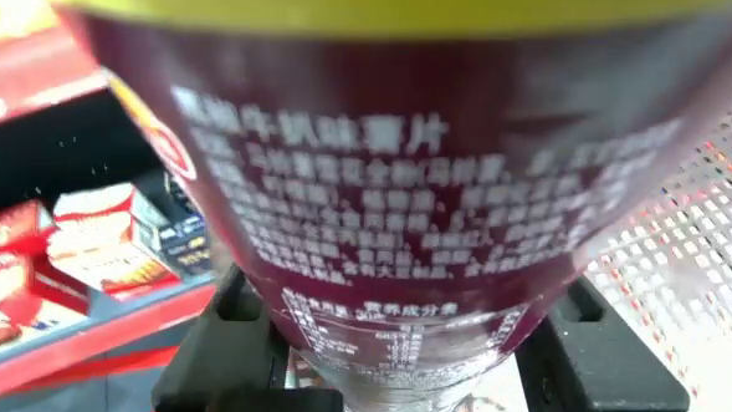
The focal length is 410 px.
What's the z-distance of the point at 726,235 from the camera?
about 27.6 cm
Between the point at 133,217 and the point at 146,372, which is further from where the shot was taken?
the point at 146,372
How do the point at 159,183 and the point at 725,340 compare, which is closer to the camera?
the point at 725,340
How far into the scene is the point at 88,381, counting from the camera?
about 91.6 cm
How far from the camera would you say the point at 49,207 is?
about 57.0 cm
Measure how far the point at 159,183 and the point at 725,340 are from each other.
about 63.5 cm
